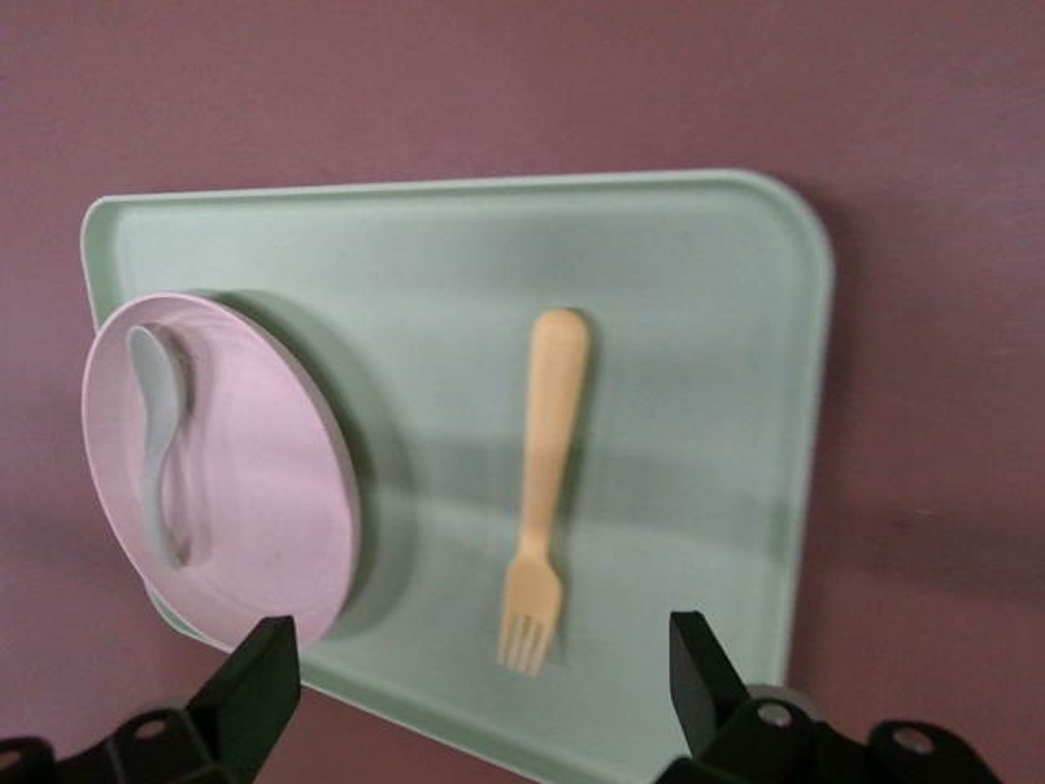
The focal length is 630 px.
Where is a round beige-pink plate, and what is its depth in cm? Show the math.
Position in the image: (263, 490)
Edges: (141, 298), (303, 646)
Size in pixels = √((303 - 141)² + (646 - 298)²) = 384 px
Physical size ≈ 19.5 cm
Depth = focal length × physical size / size in pixels = 630 × 19.5 / 384 = 32.0 cm
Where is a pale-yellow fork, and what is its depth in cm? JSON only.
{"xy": [544, 490], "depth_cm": 25.7}
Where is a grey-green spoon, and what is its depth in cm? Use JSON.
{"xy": [160, 443], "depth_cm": 33.8}
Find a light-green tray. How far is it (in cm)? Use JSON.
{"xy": [686, 327], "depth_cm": 21.9}
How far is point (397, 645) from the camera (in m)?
0.324
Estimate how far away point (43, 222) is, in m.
0.381
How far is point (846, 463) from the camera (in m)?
0.209
